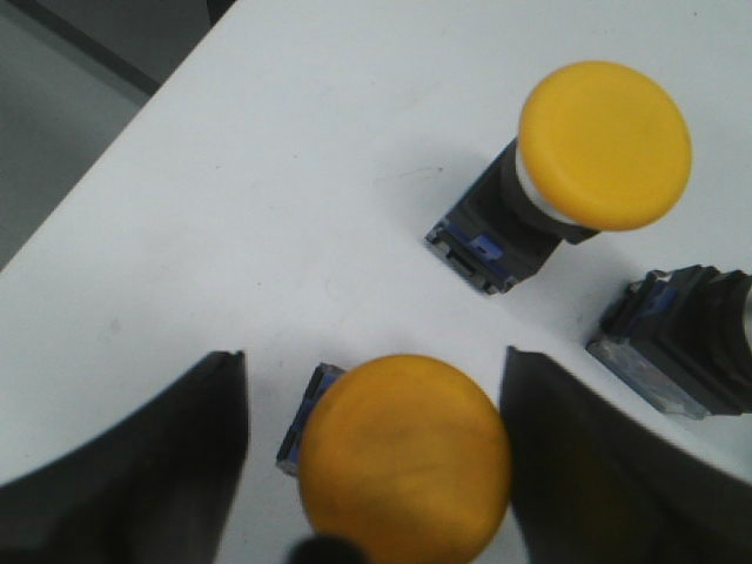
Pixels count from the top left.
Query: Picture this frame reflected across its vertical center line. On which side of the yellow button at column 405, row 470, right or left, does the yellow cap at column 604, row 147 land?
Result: Left
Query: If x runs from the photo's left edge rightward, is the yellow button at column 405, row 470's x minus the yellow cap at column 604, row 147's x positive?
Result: No
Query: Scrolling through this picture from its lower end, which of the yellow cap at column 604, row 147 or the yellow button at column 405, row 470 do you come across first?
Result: The yellow button
